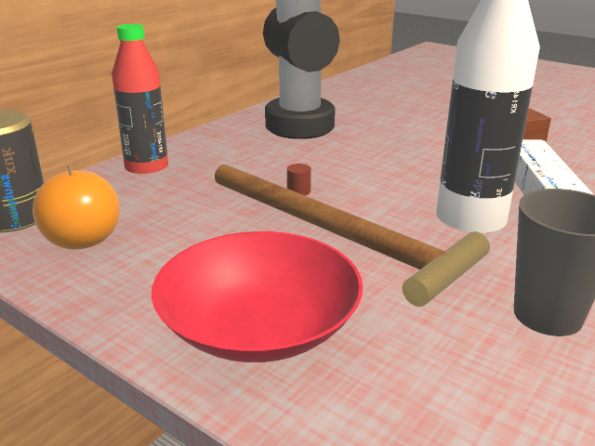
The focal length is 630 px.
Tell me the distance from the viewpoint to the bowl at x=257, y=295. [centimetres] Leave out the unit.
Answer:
54.6
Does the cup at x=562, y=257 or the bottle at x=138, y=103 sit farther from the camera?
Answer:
bottle
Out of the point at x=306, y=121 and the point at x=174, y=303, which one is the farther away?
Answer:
point at x=306, y=121
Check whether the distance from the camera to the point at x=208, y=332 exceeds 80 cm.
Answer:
no
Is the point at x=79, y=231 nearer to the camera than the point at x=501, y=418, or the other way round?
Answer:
point at x=501, y=418
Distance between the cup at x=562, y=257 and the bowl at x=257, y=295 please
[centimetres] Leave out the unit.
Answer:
24.9
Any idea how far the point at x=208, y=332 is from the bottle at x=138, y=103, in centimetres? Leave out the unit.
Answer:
35.0
